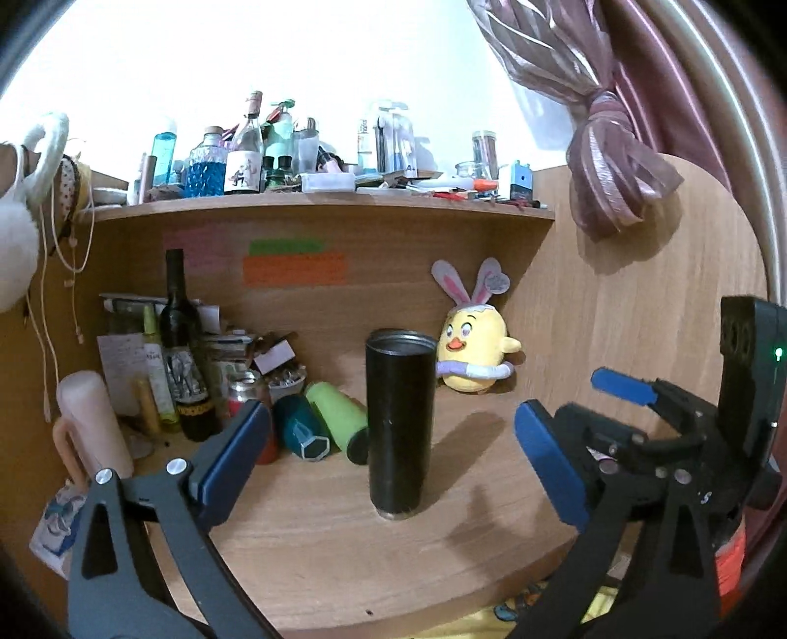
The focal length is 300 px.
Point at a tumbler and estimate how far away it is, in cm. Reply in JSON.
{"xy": [400, 358], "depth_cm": 23.4}
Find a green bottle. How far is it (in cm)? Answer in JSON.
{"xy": [157, 373], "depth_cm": 36.1}
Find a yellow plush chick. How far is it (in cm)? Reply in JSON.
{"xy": [473, 340], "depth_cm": 55.7}
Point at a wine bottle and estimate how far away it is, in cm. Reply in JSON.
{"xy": [178, 322], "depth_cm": 34.7}
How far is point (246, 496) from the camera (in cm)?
29.5
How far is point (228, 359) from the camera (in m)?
0.448
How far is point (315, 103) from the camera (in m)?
0.499
